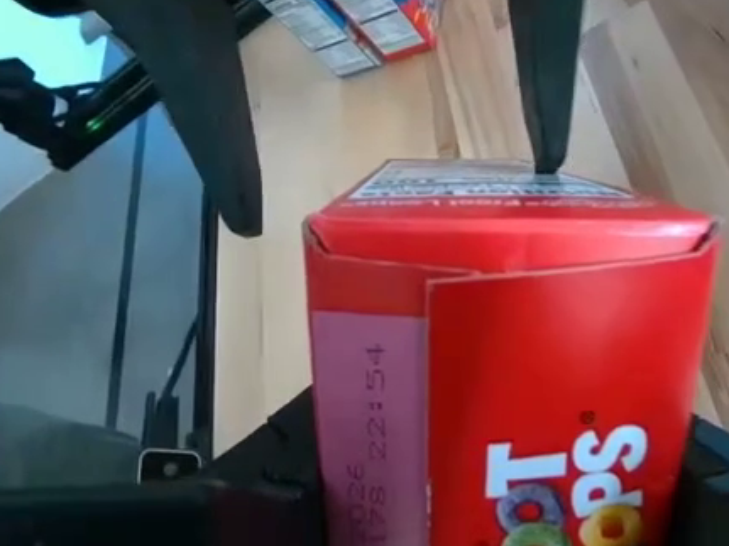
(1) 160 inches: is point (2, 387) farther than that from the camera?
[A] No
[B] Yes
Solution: A
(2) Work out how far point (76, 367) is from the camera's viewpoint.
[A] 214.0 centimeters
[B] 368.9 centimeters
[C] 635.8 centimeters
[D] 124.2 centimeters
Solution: A
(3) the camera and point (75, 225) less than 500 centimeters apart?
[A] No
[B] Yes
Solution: B
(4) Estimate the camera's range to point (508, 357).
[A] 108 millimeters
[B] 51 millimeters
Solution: B
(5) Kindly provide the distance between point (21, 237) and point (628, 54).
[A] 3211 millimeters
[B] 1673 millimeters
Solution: A
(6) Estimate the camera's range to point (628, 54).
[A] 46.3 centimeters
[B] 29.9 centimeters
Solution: B
